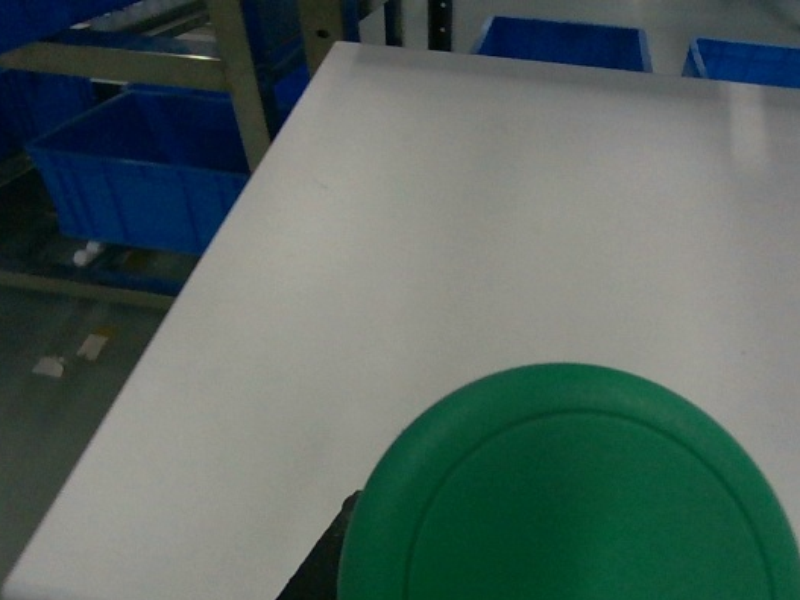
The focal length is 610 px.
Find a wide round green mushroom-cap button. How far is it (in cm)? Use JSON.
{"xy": [573, 547], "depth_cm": 6.2}
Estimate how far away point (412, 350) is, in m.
0.332
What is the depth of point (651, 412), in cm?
6.4
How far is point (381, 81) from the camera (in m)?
0.510
